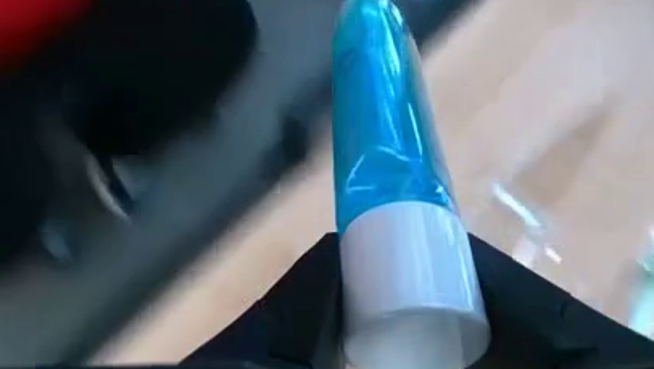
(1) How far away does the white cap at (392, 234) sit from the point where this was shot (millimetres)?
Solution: approx. 81 mm
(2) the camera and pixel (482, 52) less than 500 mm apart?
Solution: yes
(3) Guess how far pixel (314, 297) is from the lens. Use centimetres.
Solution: approx. 7.5 cm
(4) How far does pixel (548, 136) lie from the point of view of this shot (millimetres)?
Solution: approx. 349 mm
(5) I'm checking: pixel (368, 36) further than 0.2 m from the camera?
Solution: no
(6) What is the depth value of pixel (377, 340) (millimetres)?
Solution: approx. 76 mm
